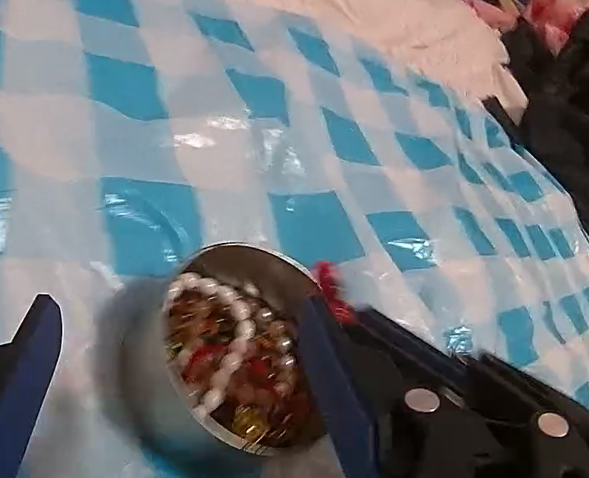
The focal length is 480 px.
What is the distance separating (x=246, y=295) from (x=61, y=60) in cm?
18.4

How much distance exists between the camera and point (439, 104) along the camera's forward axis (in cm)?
59.6

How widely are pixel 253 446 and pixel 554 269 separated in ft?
1.835

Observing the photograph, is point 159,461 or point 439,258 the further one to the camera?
point 439,258

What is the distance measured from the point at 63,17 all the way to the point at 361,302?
0.282 metres

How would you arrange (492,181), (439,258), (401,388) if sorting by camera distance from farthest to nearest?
(492,181) → (439,258) → (401,388)

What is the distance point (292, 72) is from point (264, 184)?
15.8 centimetres

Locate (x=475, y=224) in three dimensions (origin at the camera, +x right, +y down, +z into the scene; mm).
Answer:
(185, -10, 463)

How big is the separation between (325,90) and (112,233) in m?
0.291

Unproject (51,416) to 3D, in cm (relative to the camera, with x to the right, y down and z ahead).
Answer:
(-9.0, 7.2, 16.1)

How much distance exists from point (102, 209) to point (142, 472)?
12.9cm

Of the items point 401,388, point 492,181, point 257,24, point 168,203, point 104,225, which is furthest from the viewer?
point 492,181

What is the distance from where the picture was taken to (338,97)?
1.516 ft

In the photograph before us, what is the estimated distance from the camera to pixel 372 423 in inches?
3.20

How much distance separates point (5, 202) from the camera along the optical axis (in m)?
0.184

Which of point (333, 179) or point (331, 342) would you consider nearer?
point (331, 342)

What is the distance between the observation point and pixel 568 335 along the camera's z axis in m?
0.501

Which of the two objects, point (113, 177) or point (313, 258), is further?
point (313, 258)

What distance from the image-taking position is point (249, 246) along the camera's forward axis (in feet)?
0.732

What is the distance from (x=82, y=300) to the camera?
7.68 inches

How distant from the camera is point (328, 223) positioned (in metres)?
0.322

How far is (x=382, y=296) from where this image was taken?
0.304 metres

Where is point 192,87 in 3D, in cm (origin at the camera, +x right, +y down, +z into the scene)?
(-7.0, -10.7, 32.3)
